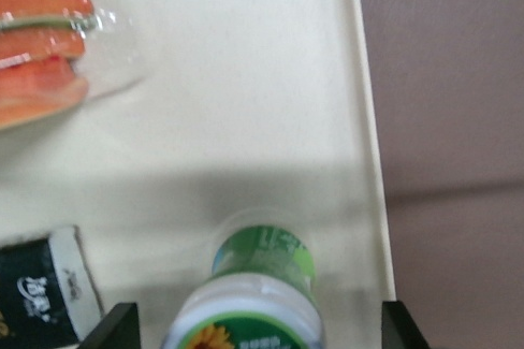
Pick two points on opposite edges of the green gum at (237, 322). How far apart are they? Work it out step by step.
Physical span ≈ 4.8 cm
Edge pixels: (173, 322), (321, 322)
Span in the image = 321 − 173 = 148 px
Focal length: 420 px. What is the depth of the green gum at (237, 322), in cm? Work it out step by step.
Depth = focal length × physical span ÷ span in the image = 420 × 4.8 ÷ 148 = 13.6 cm
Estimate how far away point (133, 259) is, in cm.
21.1
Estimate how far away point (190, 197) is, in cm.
20.6
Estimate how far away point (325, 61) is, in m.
0.20
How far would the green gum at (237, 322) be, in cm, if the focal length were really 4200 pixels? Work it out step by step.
Depth = focal length × physical span ÷ span in the image = 4200 × 4.8 ÷ 148 = 136.2 cm
